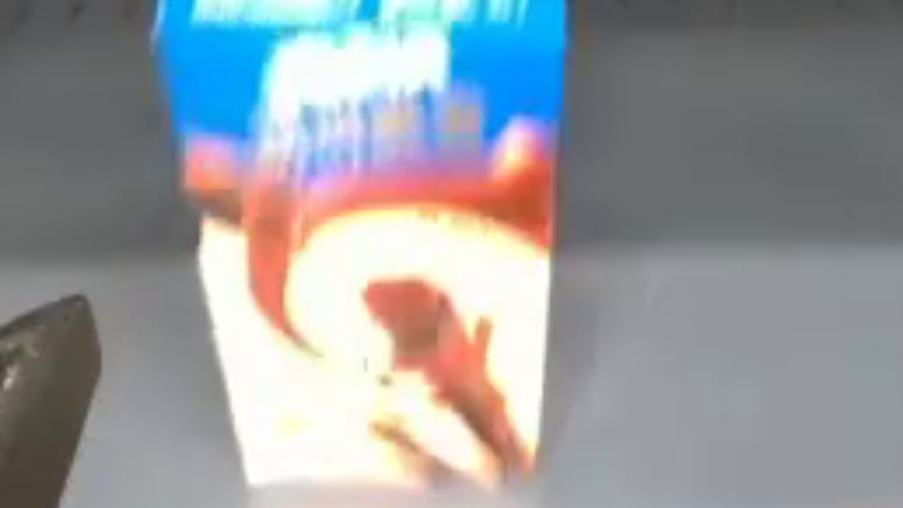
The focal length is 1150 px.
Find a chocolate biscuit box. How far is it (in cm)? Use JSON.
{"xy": [362, 64], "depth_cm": 23.9}
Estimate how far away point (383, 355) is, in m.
0.298
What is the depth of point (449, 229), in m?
0.268
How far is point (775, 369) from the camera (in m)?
0.367
